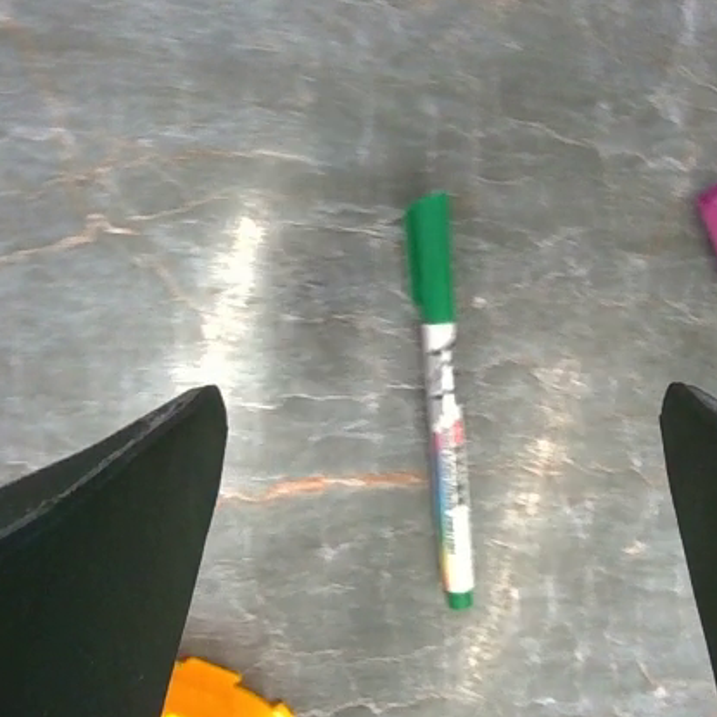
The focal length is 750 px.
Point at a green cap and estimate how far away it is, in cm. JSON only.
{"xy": [429, 241], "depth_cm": 23.9}
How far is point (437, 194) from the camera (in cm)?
23.9
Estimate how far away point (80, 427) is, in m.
0.241
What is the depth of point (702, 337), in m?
0.262
